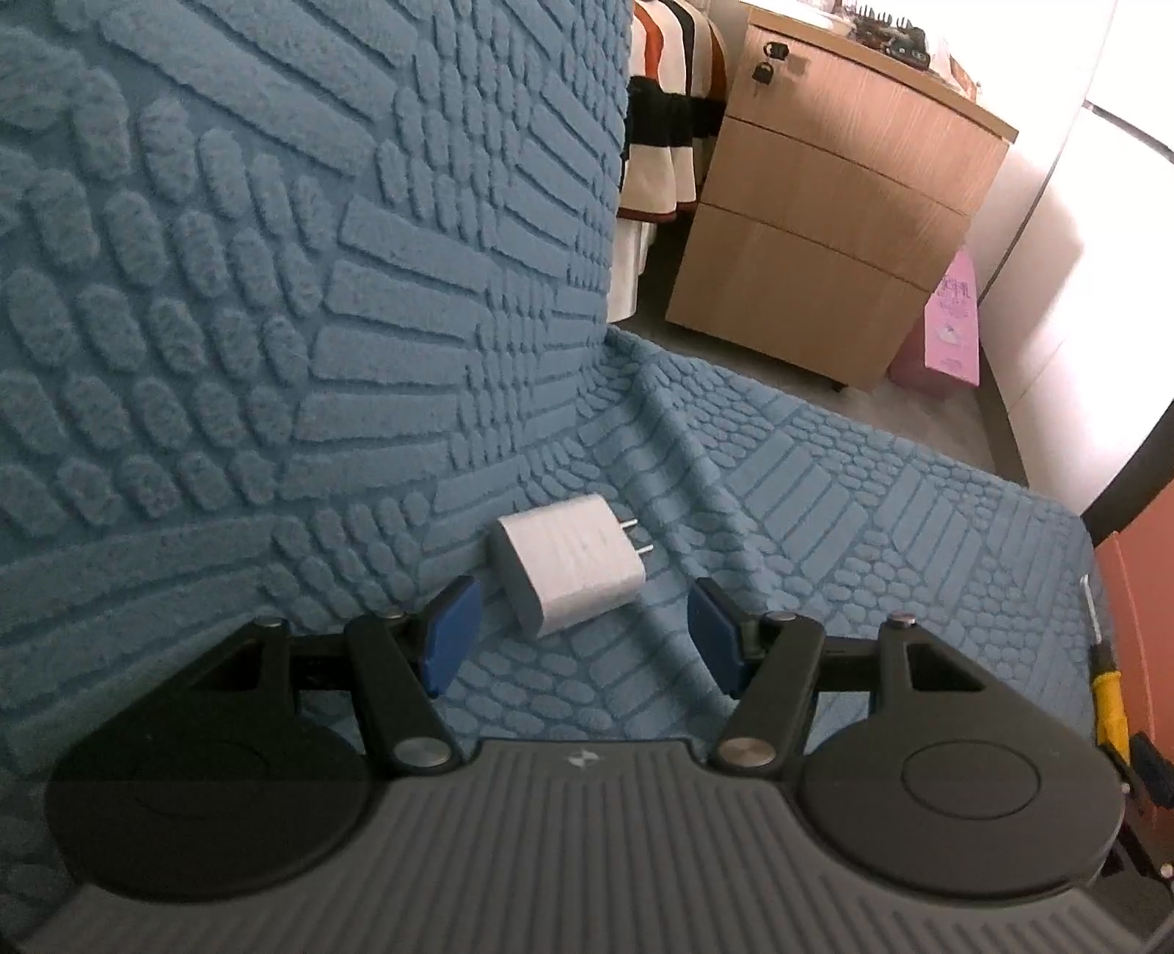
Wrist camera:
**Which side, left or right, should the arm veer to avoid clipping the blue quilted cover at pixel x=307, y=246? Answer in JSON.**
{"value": "right"}

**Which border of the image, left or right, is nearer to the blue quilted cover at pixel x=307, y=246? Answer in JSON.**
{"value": "left"}

